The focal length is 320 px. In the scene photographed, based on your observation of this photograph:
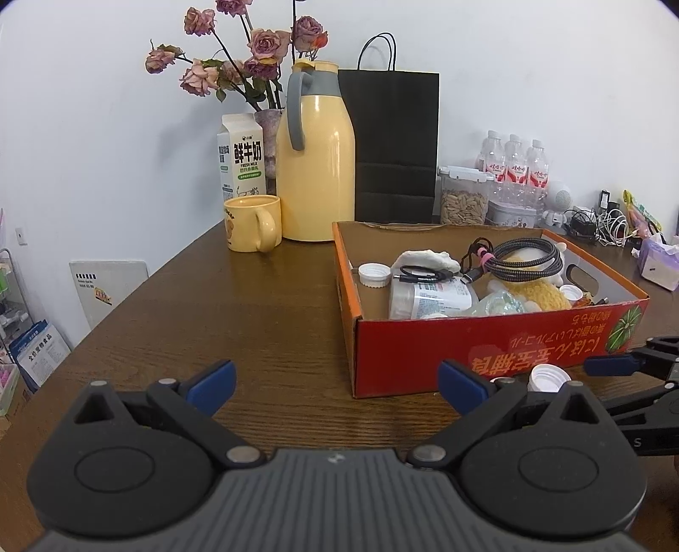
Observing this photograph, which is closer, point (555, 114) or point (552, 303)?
point (552, 303)

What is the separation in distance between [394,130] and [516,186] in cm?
32.8

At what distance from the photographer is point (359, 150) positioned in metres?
0.60

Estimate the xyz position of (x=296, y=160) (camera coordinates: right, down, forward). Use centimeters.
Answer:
(-6.5, -19.6, 47.6)

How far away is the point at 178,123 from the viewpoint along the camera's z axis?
0.68 metres

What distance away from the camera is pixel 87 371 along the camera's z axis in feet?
0.75

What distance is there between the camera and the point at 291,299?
362 mm

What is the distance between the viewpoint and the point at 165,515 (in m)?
0.04

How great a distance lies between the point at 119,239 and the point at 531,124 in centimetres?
124.7

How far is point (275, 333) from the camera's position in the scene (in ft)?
1.00

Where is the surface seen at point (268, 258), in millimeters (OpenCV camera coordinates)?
(-104, -39, 474)

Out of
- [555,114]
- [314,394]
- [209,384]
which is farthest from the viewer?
[555,114]

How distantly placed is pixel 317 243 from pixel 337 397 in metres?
0.34

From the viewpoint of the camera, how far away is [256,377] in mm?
247

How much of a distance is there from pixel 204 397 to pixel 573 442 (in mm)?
117

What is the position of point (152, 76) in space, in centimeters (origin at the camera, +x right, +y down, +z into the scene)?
(-50.5, -57.0, 62.1)

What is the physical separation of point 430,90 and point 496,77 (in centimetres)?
24.3

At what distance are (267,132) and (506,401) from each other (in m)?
0.62

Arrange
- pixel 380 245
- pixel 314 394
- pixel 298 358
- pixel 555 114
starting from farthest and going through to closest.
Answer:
pixel 555 114 → pixel 380 245 → pixel 298 358 → pixel 314 394

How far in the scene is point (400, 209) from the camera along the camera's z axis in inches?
25.03

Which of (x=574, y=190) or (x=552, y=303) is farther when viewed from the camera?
(x=574, y=190)

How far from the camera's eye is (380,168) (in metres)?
0.61

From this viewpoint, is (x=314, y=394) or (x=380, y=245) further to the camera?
(x=380, y=245)
